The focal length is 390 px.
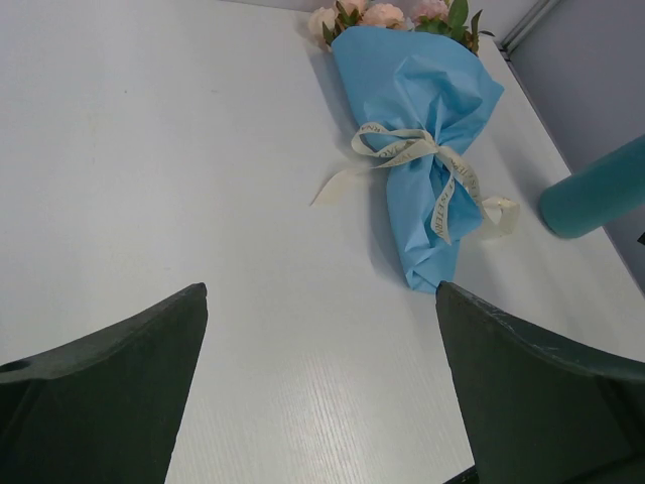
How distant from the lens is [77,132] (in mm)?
416

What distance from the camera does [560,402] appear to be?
2.82 inches

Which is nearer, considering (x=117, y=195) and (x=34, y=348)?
(x=34, y=348)

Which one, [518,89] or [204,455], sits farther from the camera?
[518,89]

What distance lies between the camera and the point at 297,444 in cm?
36.9

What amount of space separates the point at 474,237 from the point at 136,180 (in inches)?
17.59

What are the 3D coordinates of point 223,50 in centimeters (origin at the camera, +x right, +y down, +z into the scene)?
(-12.9, -27.4, 54.3)

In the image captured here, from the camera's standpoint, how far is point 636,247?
73.1 centimetres

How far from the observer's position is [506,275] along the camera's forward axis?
0.56 m

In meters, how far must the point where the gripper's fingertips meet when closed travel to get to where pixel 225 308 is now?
0.27

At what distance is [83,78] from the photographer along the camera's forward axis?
17.53 inches

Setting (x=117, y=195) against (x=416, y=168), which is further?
(x=416, y=168)

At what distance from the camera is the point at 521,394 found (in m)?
0.09

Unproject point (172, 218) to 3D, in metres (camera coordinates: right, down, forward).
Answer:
(-0.151, -0.033, 0.416)

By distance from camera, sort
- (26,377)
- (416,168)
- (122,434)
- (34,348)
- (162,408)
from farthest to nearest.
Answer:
(416,168) > (34,348) > (162,408) > (122,434) > (26,377)

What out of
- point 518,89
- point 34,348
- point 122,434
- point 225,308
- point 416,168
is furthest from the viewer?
point 518,89

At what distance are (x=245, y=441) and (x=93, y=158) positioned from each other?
0.32 m

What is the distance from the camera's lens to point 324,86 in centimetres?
58.8

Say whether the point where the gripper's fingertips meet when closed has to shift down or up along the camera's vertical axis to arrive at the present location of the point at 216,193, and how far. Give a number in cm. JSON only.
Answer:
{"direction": "up", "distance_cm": 8.1}

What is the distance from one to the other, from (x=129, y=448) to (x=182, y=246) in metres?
0.33

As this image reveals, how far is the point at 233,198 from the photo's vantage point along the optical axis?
17.80 inches

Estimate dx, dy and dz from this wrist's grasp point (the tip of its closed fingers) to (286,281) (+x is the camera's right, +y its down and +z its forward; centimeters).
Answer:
(-3.2, 1.8, 28.5)

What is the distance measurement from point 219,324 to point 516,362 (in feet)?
1.10

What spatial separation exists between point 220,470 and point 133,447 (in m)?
0.28

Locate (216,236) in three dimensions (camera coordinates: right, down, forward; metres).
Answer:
(-0.108, -0.014, 0.425)

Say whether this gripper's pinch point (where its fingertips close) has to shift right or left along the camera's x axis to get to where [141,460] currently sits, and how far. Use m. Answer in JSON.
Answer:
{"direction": "left", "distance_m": 0.042}
